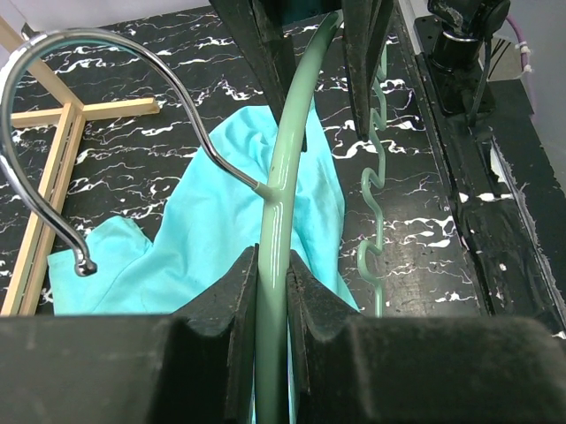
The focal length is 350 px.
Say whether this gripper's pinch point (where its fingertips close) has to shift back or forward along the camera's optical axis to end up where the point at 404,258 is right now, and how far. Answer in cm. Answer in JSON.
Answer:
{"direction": "forward", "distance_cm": 26.4}

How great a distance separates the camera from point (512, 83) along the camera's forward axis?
0.49 m

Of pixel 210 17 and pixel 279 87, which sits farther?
pixel 210 17

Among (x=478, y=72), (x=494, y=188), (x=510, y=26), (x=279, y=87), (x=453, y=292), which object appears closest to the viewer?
(x=279, y=87)

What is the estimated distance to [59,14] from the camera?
0.72 metres

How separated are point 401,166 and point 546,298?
219 millimetres

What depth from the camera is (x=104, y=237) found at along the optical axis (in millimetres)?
457

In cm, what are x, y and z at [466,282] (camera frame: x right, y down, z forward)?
(21.6, 7.7, 39.2)

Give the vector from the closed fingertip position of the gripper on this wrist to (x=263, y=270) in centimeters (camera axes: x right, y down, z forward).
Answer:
(-0.2, -0.1, -3.8)

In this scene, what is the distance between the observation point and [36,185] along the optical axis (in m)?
0.55

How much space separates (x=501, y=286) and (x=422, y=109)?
26.0 cm

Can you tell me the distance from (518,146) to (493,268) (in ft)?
0.57

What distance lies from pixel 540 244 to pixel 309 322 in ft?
1.43

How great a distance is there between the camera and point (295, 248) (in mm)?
398

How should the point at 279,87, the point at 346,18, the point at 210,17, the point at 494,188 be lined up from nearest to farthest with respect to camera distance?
the point at 346,18 → the point at 279,87 → the point at 494,188 → the point at 210,17

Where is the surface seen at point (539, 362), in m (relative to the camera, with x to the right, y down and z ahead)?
(0.024, 0.014, 0.031)

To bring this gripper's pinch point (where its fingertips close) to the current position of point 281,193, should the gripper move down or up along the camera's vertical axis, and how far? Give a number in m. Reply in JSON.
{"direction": "up", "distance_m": 0.026}

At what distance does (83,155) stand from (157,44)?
0.25 meters

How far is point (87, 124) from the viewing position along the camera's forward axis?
0.58 m

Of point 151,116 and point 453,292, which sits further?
point 151,116

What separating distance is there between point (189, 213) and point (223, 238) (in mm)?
62

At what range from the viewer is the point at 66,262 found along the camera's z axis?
472 mm

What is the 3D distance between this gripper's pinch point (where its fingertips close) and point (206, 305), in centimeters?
6.5

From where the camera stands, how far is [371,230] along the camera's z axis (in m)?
0.43

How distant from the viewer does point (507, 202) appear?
423mm

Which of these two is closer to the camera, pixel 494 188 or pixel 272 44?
pixel 272 44

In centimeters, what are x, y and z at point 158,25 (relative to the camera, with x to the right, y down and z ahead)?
(-22.7, -36.6, 66.4)
